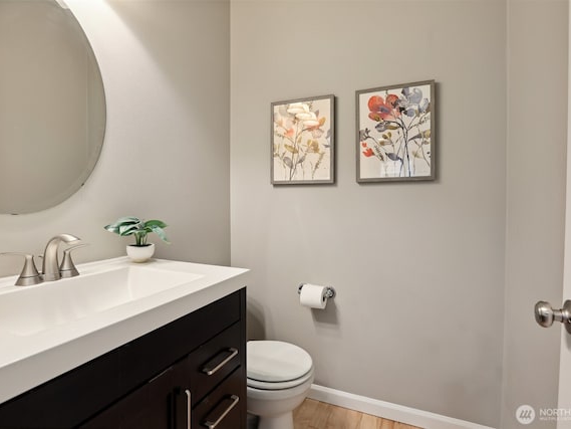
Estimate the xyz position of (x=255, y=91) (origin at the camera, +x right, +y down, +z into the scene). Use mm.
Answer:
(-193, -784, 1998)

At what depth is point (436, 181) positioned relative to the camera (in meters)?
1.58

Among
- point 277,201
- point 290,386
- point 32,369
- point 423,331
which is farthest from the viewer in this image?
point 277,201

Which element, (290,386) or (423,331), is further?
(423,331)

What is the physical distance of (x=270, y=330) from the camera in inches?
78.5

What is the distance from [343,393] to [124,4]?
7.34 feet

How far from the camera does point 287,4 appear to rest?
1.89 meters

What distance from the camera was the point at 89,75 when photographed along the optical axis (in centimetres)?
120

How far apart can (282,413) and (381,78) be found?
5.66 ft

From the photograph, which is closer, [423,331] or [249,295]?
[423,331]

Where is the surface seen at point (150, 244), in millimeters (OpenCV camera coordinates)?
(-564, 126, 1300)

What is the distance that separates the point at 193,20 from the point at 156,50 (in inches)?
15.1

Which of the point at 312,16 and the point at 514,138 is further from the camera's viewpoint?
the point at 312,16

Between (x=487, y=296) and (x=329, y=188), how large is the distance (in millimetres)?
958

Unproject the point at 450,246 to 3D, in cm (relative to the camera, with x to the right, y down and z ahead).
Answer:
(83, 16, 157)

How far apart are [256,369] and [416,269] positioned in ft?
3.11

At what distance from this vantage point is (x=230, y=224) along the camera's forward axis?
2.09m

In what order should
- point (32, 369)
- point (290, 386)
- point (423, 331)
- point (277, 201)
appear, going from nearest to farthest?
point (32, 369) < point (290, 386) < point (423, 331) < point (277, 201)

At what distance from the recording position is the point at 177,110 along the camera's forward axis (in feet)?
5.34

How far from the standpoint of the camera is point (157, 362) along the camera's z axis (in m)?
0.77

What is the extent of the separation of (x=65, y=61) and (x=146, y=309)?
0.99 m

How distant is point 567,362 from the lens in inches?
24.5

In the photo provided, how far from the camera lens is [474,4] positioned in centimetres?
149
